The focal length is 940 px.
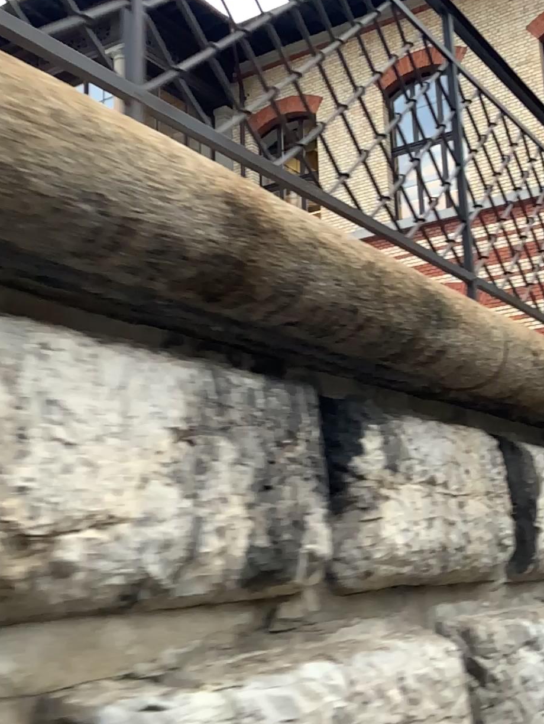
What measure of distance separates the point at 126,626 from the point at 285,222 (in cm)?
57

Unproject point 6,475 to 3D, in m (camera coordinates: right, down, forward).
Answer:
(-0.28, 0.12, 1.00)

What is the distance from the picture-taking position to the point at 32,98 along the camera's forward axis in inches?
36.5

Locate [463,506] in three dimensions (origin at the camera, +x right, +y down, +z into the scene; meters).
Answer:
(0.39, 0.29, 1.96)

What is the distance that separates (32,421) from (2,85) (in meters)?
0.36

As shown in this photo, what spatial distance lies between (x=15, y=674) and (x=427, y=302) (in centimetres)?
97

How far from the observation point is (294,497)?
1468 mm

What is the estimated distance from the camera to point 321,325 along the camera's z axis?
58.9 inches

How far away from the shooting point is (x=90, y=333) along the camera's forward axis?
1.23 meters

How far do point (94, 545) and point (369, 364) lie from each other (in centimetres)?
78

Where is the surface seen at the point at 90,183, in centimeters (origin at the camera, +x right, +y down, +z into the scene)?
(-20, -19, 100)

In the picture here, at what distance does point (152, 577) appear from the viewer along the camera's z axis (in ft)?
3.91

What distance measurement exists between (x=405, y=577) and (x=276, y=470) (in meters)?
0.46

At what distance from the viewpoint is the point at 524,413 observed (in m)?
2.34

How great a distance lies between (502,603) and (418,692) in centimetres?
60

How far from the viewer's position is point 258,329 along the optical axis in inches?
57.8

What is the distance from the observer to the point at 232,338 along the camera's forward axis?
149cm

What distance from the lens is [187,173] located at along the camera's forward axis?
1135 mm
